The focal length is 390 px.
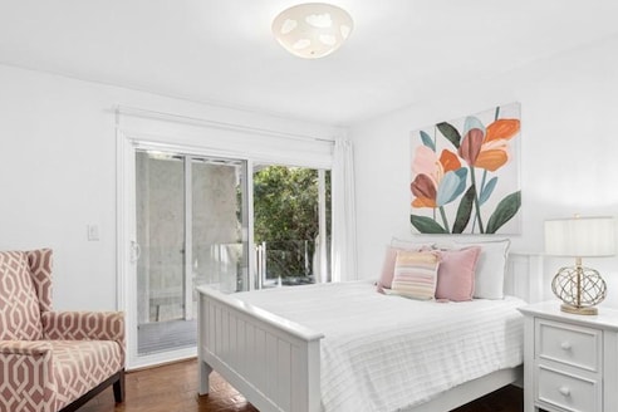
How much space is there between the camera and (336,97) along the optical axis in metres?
3.59

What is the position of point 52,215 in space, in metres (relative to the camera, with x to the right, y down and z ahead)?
(-1.93, 0.07, 2.86)

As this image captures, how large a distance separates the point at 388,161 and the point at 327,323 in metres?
2.41

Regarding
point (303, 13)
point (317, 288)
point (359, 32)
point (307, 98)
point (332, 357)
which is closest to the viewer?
point (332, 357)

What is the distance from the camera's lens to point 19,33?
233cm

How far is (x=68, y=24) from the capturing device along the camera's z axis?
2264 mm

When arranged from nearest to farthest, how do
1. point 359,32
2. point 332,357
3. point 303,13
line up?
point 332,357 < point 303,13 < point 359,32

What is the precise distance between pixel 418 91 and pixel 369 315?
2.12 meters

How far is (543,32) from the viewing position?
8.25ft

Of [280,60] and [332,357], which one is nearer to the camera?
[332,357]

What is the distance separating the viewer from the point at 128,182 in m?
3.24

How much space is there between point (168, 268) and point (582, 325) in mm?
3062

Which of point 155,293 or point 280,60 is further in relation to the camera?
point 155,293

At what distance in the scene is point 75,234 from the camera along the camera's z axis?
2954 millimetres

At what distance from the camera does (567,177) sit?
274cm

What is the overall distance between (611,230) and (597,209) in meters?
0.37

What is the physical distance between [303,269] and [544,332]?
2.56 metres

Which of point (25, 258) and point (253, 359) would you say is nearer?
point (253, 359)

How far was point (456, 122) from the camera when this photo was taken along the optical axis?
3453mm

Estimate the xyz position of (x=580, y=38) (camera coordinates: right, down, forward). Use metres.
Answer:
(1.69, -1.04, 2.61)

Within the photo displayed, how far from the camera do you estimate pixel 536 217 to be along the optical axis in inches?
114

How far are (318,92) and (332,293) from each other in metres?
1.71

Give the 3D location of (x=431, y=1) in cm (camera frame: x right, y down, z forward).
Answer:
(63, -105, 214)
